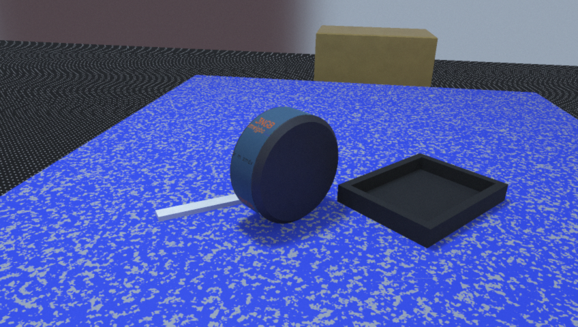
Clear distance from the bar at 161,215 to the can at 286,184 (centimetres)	1.2 cm
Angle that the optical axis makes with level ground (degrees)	23 degrees
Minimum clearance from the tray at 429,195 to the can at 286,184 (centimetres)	1.2 cm
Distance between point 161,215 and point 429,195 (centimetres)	22.4 cm
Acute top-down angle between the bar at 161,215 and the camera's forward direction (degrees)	62 degrees
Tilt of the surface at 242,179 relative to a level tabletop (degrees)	88 degrees
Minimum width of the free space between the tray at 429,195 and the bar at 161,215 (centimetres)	5.9 cm
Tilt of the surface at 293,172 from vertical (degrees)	0 degrees
